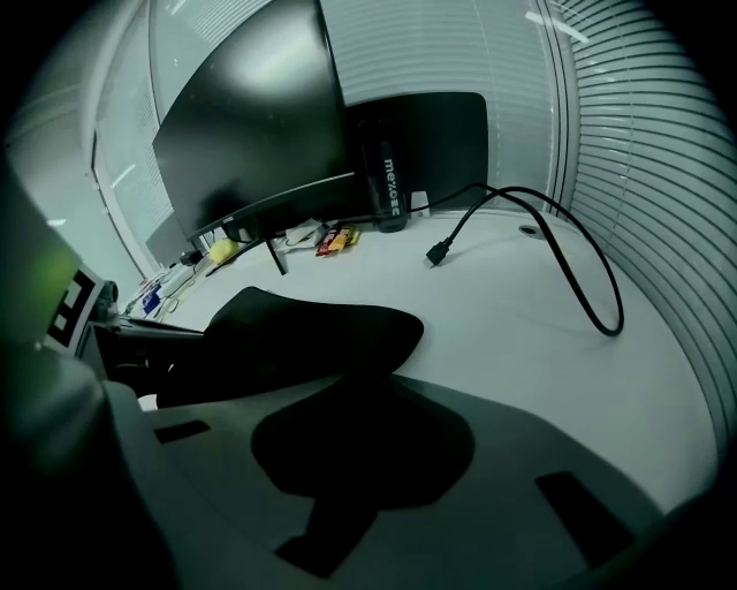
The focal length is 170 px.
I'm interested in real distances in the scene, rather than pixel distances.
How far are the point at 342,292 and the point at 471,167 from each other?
0.354 m

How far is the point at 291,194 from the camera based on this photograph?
239 mm

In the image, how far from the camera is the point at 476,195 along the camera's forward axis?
0.313m

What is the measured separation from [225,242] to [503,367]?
1.976 feet

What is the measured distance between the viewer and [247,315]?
8.23 inches

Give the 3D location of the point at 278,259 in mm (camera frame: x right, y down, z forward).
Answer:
(-175, -61, 309)

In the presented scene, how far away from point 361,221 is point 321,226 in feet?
0.318

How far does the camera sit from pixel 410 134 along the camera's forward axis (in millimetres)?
261

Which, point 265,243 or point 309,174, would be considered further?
point 265,243

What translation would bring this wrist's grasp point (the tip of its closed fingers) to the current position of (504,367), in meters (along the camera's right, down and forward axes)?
(0.116, 0.008, 0.005)

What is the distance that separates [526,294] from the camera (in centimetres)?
15.5

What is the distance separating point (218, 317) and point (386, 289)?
0.256 m

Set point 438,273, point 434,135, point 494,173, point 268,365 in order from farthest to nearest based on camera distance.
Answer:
point 494,173 → point 434,135 → point 438,273 → point 268,365

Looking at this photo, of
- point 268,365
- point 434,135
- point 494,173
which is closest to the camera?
point 268,365

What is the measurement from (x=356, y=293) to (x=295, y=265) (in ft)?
0.499

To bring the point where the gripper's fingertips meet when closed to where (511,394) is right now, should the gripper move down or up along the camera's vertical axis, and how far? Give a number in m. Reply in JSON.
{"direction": "down", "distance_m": 0.024}

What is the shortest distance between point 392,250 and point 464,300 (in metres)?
0.141

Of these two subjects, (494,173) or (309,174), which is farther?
(494,173)

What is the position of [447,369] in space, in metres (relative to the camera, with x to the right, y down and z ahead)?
(0.062, 0.062, 0.124)

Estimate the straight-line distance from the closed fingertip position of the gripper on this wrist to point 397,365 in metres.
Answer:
0.042

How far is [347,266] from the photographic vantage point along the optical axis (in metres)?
0.259

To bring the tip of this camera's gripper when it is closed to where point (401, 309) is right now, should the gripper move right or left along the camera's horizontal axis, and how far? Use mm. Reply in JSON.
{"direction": "right", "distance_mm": 40}

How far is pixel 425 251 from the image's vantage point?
0.251 m

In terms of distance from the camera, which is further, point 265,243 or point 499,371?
point 265,243

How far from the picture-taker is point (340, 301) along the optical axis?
20.5 cm

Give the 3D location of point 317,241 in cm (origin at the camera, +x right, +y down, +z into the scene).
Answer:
(-10.4, -10.0, 33.2)

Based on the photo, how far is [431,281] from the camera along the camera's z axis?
0.658 ft
